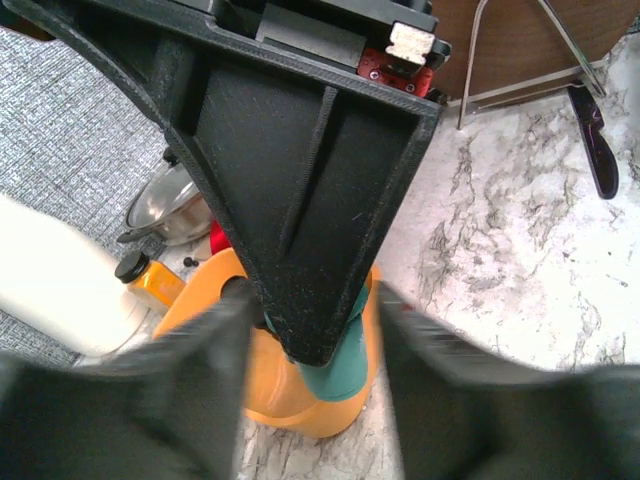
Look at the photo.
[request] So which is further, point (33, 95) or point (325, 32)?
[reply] Point (33, 95).
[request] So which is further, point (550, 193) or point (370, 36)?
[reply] Point (550, 193).
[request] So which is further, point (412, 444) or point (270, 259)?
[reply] Point (270, 259).
